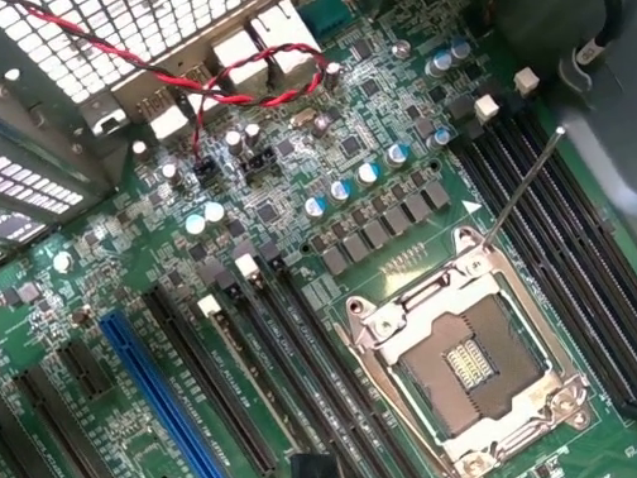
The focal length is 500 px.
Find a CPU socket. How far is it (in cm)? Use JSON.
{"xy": [463, 354], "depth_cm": 21.4}
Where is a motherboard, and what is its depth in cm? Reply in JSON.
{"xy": [288, 294], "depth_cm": 20.8}
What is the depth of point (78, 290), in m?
0.209
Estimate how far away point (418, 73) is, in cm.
21.6
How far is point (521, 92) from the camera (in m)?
0.200
